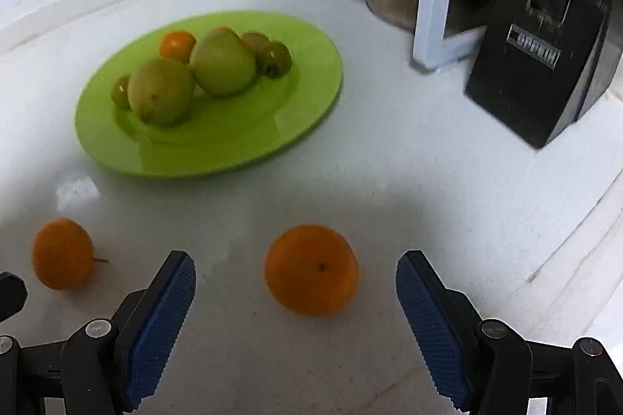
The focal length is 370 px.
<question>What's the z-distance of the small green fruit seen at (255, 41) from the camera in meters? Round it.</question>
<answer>0.29 m</answer>
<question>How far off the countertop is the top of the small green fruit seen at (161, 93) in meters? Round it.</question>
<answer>0.05 m</answer>
